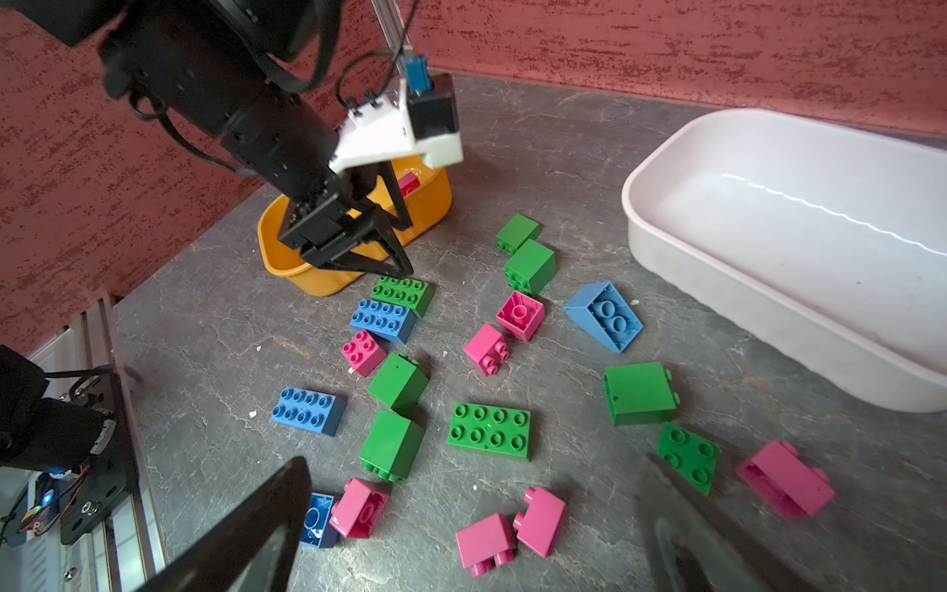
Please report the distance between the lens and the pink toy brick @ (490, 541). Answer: approximately 21.0 centimetres
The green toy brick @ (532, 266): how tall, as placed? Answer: approximately 3.1 centimetres
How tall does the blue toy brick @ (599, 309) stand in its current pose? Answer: approximately 3.9 centimetres
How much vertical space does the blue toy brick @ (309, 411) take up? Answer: approximately 2.2 centimetres
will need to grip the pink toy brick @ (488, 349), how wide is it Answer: approximately 3.1 centimetres
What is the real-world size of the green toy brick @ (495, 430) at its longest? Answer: approximately 6.2 centimetres
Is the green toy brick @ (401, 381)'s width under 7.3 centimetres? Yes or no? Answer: yes
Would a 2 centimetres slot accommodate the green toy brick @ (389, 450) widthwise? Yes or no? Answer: no
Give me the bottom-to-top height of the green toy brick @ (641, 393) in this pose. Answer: approximately 3.1 centimetres
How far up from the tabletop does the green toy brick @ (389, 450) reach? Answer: approximately 3.2 centimetres
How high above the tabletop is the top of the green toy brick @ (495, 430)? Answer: approximately 2.4 centimetres
